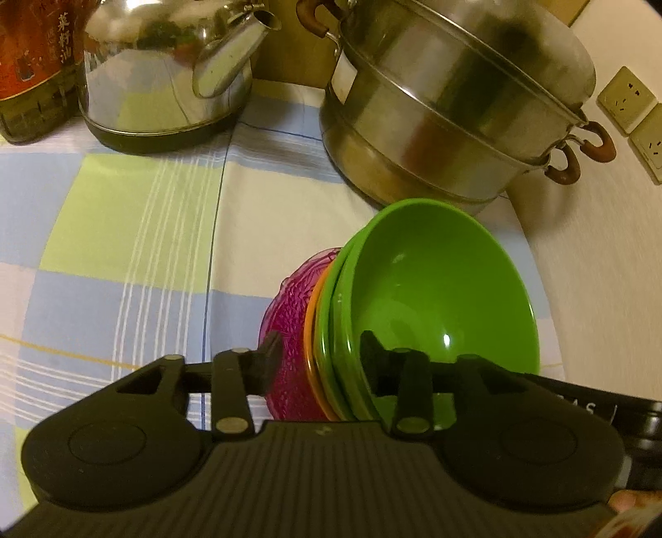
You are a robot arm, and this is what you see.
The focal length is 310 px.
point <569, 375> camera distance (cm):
33
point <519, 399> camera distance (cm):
6
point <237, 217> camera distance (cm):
29
